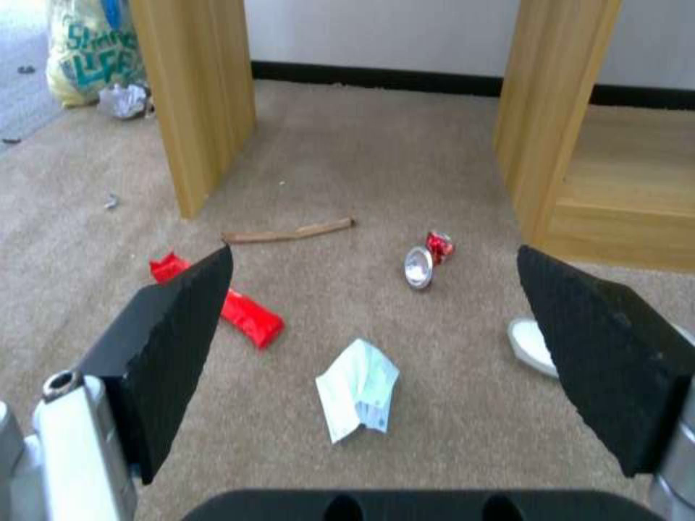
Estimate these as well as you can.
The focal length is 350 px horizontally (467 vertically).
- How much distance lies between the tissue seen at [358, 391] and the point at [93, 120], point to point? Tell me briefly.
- roughly 104.4 cm
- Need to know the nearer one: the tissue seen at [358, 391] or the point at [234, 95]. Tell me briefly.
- The tissue seen at [358, 391] is closer.
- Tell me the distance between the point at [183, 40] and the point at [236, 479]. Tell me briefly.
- Roughly 57.1 cm.
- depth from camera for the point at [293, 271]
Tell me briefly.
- Approximately 62.7 cm.
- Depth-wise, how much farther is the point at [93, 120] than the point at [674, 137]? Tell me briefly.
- Roughly 24.8 cm.
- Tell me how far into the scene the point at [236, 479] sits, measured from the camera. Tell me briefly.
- Estimated at 41.3 cm.
